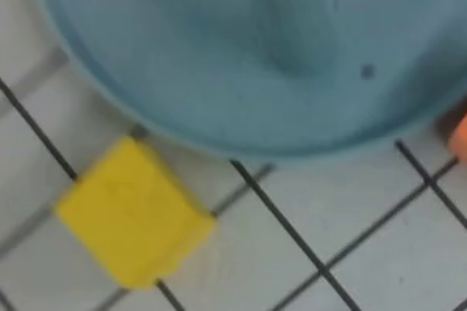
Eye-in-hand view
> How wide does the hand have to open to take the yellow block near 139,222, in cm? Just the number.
4.2
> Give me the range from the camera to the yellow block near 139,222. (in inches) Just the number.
12.0
